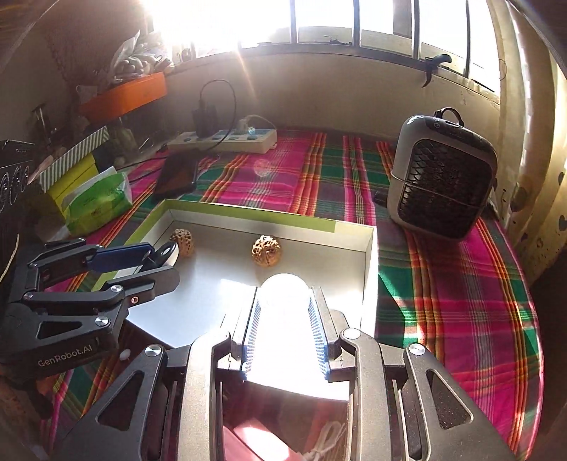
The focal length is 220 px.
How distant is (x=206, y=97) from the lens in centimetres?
47.6

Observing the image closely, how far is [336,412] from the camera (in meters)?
0.113

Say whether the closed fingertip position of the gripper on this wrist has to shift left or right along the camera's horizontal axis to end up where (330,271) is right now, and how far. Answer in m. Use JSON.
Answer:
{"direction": "right", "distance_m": 0.043}

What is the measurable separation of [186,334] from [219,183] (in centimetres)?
22.9

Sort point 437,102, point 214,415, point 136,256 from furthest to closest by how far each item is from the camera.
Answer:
point 437,102 → point 136,256 → point 214,415

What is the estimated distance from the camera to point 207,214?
0.238 meters

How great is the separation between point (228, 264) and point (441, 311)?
0.706 ft

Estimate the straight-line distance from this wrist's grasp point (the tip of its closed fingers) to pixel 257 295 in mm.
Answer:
23

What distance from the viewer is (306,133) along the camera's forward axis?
0.455 meters

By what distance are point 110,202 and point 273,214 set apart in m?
0.263

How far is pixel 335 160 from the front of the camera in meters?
0.357

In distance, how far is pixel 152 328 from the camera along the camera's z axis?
160mm

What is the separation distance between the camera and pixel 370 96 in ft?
1.265

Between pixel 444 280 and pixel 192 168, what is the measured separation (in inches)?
15.84

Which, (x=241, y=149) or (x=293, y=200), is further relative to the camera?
(x=241, y=149)

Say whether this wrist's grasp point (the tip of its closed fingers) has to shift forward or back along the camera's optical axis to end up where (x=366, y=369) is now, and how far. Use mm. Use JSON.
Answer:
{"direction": "back", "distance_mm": 71}

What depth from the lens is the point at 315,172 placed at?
33.0 cm

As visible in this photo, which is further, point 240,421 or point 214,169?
point 214,169

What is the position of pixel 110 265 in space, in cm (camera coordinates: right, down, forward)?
(-13.0, 2.1, 12.7)

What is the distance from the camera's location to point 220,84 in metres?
0.447

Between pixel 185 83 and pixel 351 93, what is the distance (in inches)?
17.41

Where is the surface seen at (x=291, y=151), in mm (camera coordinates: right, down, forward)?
(17, -163, 389)

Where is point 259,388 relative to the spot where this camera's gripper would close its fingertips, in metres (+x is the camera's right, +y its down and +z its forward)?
(-0.017, 0.072, 0.001)

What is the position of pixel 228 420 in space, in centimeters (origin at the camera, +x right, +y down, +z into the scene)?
(-3.8, 13.1, 11.2)

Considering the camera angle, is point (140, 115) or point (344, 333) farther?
point (140, 115)

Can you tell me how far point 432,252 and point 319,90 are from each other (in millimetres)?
419

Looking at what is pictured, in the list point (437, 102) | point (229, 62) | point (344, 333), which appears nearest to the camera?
point (344, 333)
